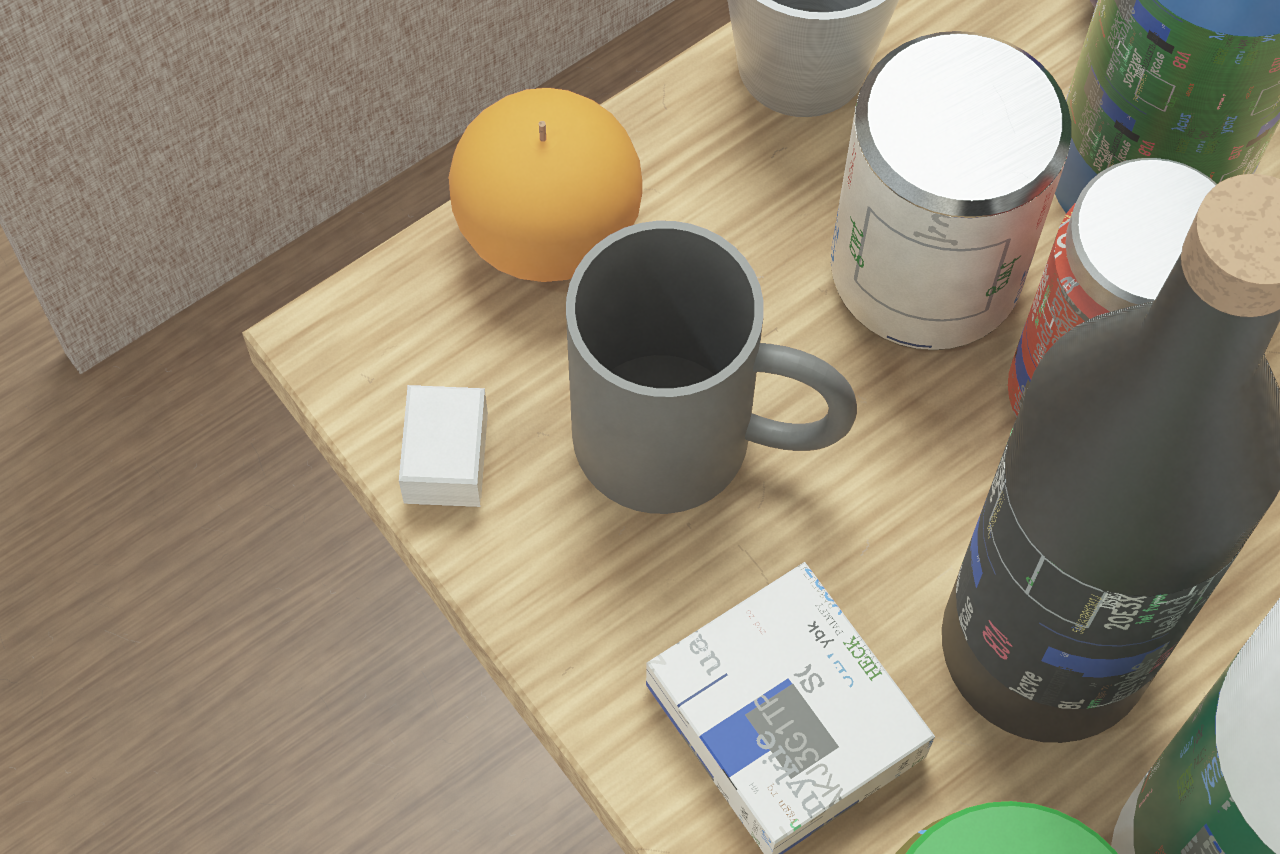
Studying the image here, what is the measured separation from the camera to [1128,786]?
0.803 metres

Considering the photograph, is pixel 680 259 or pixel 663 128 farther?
pixel 663 128

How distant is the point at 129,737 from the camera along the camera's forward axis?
144.7 cm

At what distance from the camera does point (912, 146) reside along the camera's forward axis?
78.0 cm

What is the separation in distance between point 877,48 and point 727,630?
0.796ft

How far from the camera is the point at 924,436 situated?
0.857 meters

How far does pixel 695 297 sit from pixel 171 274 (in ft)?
2.569

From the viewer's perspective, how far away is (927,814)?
798 mm

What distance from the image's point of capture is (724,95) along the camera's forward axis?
0.917 metres

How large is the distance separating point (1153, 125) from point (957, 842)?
275mm

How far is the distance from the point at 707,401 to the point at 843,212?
0.370ft

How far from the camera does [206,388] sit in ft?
5.074

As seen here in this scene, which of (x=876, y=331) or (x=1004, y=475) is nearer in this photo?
(x=1004, y=475)

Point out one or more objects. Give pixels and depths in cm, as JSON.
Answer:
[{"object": "box", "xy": [788, 710], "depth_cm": 78.5}, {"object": "mug", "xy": [676, 337], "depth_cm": 85.0}]

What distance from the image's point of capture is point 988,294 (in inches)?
32.79

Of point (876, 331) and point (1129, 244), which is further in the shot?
point (876, 331)

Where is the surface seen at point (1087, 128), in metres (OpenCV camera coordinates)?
(0.164, -0.109, 0.845)

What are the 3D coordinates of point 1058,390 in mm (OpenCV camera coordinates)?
(116, -10, 641)
